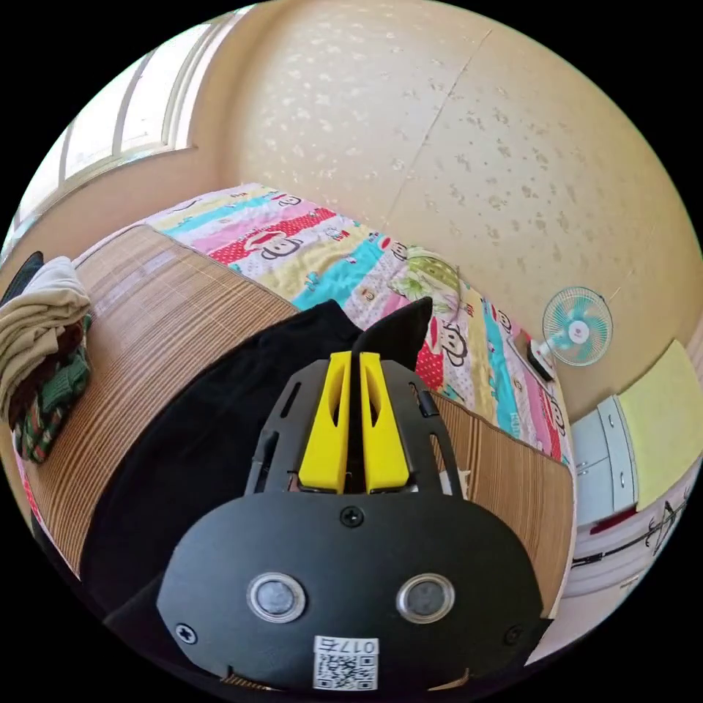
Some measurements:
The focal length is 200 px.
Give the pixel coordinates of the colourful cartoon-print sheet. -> x=329, y=256
